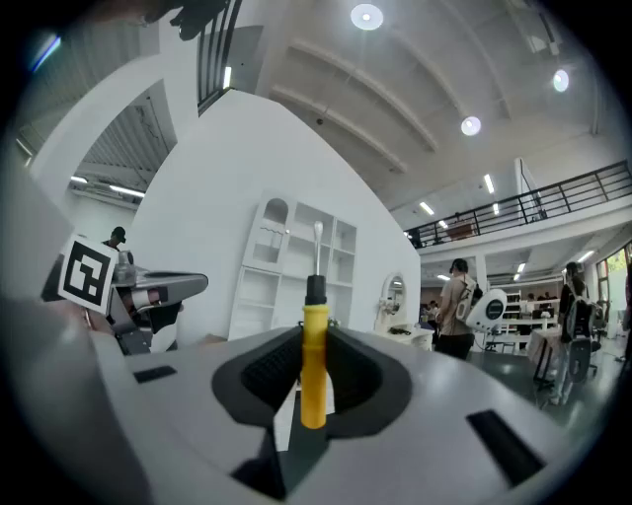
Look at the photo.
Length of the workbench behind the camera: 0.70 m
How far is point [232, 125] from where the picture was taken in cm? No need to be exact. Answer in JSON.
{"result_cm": 122}

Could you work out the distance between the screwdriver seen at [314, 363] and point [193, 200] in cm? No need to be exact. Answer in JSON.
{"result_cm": 144}

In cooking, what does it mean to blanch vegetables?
Boil briefly, then cool in ice water

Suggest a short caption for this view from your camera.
Wide-angle gripper view in a bright, white-walled hall

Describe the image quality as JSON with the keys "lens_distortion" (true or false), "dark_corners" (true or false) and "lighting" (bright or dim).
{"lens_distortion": true, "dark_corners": true, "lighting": "bright"}

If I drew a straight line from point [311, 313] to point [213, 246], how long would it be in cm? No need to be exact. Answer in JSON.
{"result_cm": 124}

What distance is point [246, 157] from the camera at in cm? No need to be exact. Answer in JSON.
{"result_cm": 126}

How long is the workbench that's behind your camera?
The workbench behind the camera is 0.70 m long.

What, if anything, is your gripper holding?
I'm holding a screwdriver with a yellow and black handle.

